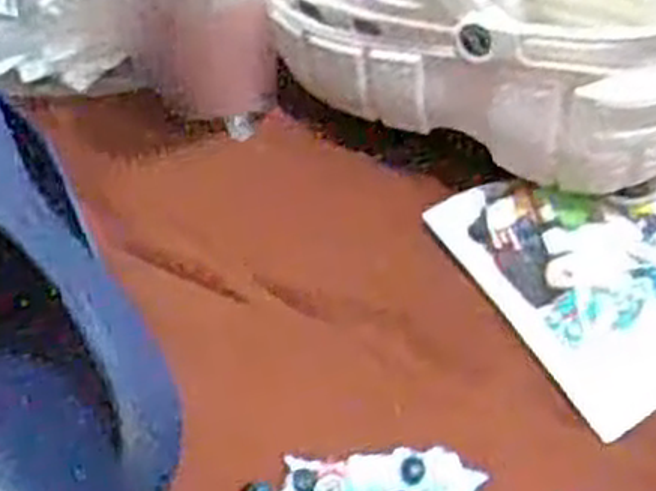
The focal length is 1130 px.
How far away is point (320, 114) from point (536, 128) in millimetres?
141

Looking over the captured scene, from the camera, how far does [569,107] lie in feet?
1.636

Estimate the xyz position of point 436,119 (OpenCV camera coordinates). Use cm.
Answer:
(5.5, -6.4, 56.7)

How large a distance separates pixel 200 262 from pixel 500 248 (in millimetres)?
148

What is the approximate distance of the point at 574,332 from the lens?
515 millimetres

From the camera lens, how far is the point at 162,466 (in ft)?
1.372

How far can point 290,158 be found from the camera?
1.987ft

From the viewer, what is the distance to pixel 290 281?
561mm

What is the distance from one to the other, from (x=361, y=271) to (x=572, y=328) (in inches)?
4.22

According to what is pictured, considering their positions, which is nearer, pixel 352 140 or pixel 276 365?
pixel 276 365

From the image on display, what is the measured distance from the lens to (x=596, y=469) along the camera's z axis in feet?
1.596

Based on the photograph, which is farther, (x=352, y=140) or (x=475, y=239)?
(x=352, y=140)

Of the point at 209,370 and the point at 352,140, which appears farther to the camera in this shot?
the point at 352,140

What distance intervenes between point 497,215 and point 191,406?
0.170 m

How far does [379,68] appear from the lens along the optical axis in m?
0.559

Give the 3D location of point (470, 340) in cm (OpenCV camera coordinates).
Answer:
(6.6, 4.3, 52.9)

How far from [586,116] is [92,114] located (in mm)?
268

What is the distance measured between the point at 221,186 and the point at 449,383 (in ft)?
0.534

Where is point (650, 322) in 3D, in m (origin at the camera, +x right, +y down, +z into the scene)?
(0.146, 0.035, 0.513)

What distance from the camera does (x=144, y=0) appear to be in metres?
0.563

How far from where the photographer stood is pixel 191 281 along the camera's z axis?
0.556 meters
